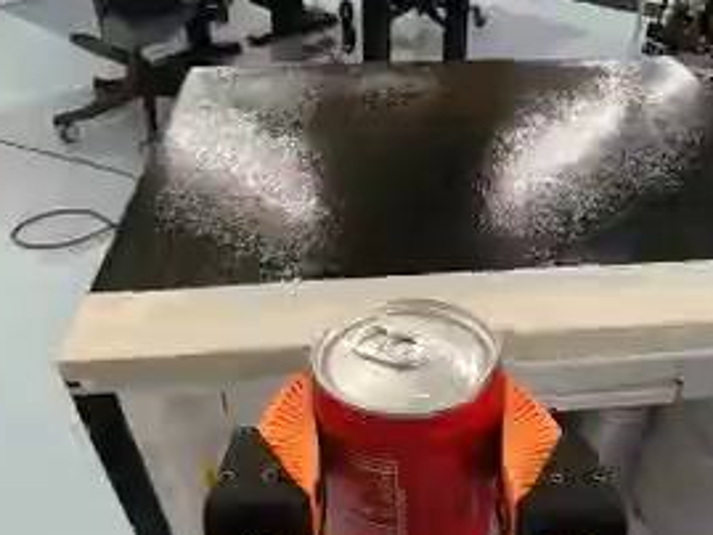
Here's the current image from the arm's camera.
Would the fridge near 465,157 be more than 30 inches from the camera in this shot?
Nope
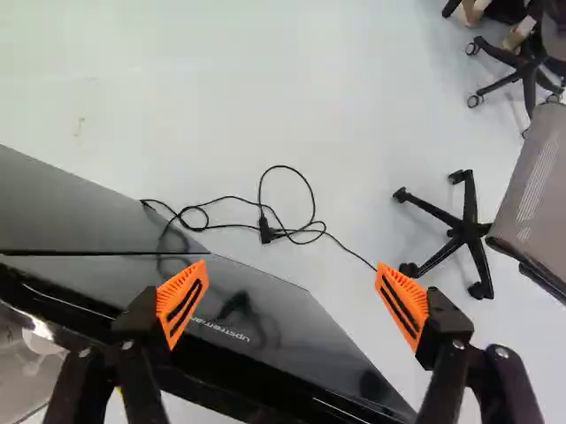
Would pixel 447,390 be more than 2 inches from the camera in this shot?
Yep
